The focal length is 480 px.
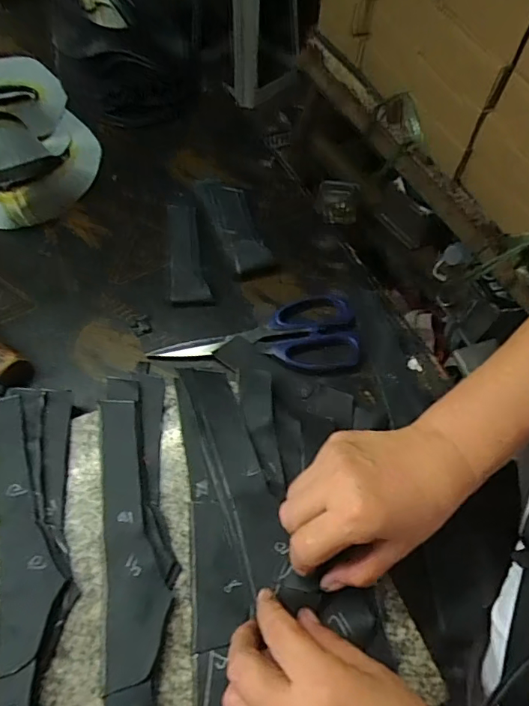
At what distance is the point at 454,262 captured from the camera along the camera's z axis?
1.11m

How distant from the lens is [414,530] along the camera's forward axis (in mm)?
284

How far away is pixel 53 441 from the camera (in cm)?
37.6

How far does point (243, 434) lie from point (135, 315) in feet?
0.56

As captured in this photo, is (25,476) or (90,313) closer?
(25,476)

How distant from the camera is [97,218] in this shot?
54.0cm

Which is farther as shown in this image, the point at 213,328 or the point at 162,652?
the point at 213,328

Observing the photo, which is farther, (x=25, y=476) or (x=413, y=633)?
(x=25, y=476)

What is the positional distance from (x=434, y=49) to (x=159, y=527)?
38.83 inches

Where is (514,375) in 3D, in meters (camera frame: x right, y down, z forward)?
(0.158, 0.015, 0.308)

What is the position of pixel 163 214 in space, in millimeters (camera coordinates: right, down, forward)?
(-114, -156, 539)

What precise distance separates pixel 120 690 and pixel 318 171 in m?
1.53

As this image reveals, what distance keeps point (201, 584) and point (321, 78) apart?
148.1cm

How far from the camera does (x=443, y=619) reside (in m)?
0.33

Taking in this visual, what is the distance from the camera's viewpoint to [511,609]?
12.45 inches

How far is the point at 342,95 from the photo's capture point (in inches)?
46.81

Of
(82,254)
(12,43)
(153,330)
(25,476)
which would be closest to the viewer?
(25,476)

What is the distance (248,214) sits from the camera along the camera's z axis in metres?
0.52

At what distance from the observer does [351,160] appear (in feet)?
4.88

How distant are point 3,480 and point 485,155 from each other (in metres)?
0.89

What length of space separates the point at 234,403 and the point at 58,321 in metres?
0.20

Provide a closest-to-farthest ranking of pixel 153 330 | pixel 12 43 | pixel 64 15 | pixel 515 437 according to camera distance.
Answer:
pixel 515 437
pixel 153 330
pixel 64 15
pixel 12 43

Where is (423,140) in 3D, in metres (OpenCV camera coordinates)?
(0.323, -0.431, 0.984)
